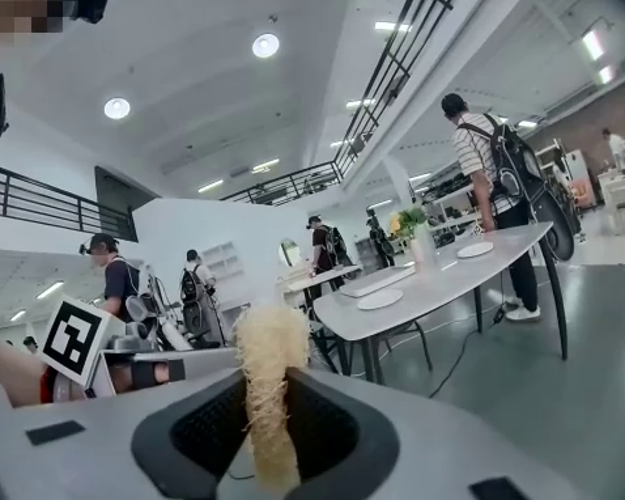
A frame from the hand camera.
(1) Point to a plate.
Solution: column 379, row 301
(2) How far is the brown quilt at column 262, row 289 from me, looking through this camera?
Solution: no brown quilt in view
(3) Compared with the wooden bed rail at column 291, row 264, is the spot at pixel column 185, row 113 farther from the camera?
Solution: can't see any wooden bed rail
